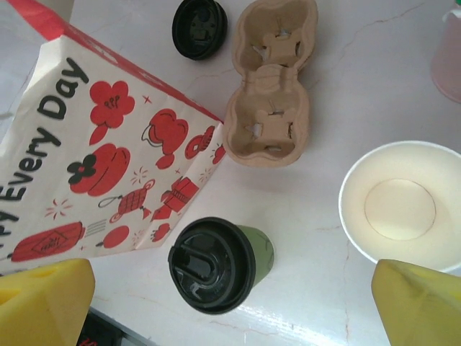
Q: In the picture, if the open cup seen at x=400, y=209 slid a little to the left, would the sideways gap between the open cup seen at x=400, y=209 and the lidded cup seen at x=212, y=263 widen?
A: No.
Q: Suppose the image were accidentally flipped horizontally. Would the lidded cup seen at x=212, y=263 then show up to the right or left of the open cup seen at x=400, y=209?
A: Right.
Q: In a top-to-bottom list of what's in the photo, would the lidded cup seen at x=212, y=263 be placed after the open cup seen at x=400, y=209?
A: Yes.
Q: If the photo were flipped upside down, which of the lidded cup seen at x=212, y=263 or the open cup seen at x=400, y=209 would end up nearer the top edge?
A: The lidded cup.
